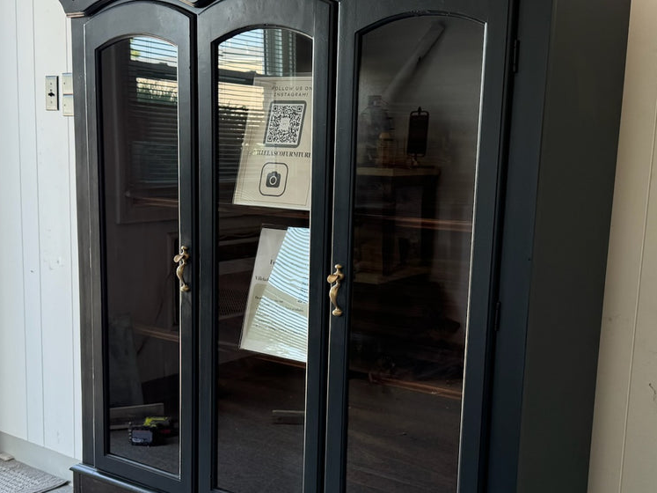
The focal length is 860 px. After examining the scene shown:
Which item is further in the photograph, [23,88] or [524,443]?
[23,88]

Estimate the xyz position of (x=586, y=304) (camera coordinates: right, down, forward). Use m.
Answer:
(0.53, 0.12, 1.77)

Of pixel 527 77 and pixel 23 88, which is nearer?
pixel 527 77

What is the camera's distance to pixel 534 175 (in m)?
1.49

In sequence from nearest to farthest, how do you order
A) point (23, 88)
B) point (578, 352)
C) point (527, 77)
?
point (527, 77)
point (578, 352)
point (23, 88)

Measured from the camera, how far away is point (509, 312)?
1.54 meters

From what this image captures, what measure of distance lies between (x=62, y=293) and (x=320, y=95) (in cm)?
174

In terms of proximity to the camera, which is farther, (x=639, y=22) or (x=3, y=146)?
(x=3, y=146)

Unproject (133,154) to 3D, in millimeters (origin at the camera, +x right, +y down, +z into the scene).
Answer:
(-474, -220, 2140)

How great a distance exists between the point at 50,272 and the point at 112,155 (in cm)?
113

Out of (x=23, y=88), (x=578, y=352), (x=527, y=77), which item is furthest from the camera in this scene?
(x=23, y=88)

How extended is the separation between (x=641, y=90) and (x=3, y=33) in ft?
7.73

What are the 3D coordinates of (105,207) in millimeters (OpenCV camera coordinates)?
(-560, -95, 2198)

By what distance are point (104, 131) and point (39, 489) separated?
153cm

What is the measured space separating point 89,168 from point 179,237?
362 mm

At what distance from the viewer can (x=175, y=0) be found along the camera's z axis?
6.56 feet

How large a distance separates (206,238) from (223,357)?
0.91 feet

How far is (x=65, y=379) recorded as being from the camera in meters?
3.15

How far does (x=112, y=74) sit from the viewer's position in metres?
2.17

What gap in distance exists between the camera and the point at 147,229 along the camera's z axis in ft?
6.98

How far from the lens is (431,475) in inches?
65.9

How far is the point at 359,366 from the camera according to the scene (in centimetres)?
174

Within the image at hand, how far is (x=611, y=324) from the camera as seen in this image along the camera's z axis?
1.89 m
